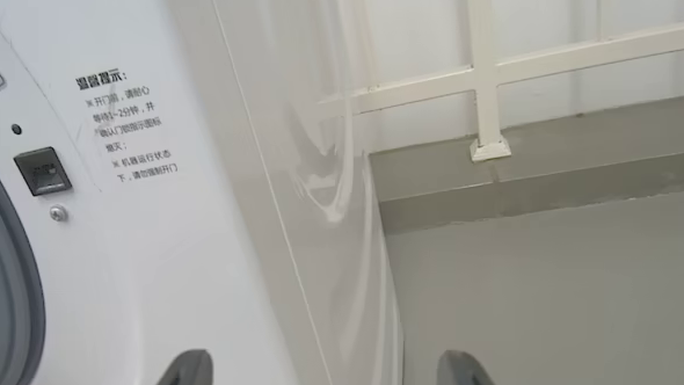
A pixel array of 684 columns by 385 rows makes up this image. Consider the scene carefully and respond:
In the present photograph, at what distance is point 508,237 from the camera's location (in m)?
1.008

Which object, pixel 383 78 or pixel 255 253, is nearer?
pixel 255 253

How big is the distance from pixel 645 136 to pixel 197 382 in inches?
44.31

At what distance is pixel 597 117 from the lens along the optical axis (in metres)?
1.153

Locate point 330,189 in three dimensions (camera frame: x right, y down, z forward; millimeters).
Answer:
(-8, -1, 432)

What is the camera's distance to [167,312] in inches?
10.66

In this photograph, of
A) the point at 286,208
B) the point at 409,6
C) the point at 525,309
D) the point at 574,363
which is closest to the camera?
the point at 286,208

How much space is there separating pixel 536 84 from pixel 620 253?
1.239 feet

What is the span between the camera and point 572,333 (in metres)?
0.748

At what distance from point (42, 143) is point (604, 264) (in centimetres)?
83.6

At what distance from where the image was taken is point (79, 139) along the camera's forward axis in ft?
0.775

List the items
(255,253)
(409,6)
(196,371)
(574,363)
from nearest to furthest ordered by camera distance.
1. (196,371)
2. (255,253)
3. (574,363)
4. (409,6)

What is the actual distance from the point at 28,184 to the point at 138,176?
0.068 metres

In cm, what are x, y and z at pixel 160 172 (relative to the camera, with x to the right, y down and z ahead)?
(-7.7, -0.8, 23.9)

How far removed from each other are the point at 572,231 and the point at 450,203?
20.8cm

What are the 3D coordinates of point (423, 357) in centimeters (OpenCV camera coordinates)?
(11.0, 22.3, 74.7)

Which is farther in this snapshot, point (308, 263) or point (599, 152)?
point (599, 152)

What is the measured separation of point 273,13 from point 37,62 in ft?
0.496

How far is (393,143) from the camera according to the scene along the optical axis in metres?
1.130

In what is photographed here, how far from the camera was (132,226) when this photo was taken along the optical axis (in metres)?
0.251

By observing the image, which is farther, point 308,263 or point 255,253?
point 308,263

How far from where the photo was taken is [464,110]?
1085 millimetres

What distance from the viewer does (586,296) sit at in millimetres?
818
